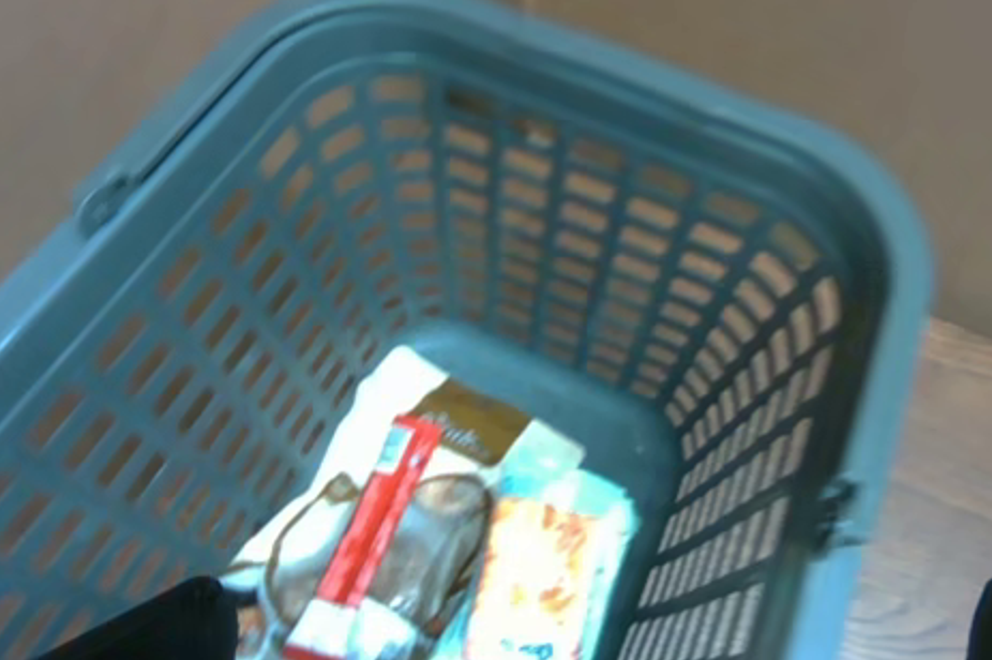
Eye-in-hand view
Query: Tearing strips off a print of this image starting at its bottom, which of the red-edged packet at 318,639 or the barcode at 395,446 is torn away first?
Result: the red-edged packet
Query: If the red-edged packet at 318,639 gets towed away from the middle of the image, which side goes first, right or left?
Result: left
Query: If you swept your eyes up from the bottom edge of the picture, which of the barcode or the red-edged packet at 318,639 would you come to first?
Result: the red-edged packet
